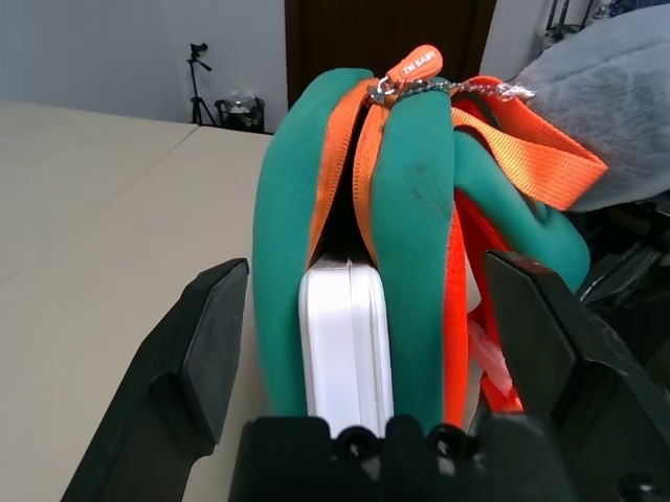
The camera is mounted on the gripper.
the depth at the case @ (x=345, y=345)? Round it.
5 inches
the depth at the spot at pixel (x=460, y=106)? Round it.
7 inches
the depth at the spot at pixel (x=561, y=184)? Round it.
6 inches
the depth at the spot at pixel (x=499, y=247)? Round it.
6 inches
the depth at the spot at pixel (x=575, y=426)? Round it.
3 inches
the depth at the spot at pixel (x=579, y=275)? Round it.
7 inches
